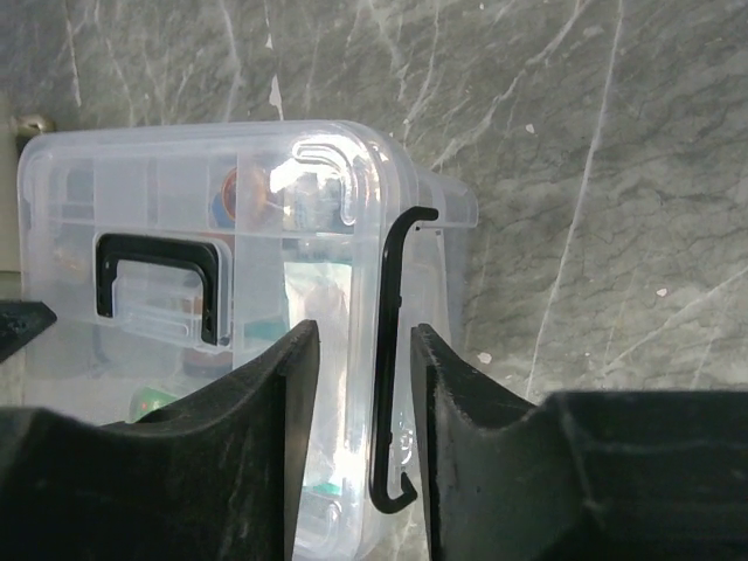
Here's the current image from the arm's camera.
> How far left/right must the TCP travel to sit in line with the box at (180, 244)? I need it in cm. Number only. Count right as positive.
-7.9
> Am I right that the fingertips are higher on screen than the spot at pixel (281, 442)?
yes
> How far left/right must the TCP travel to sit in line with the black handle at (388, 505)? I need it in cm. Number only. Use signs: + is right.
+0.5
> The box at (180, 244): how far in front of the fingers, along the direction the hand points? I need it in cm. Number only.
4.5
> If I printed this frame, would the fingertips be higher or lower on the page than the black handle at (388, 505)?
higher
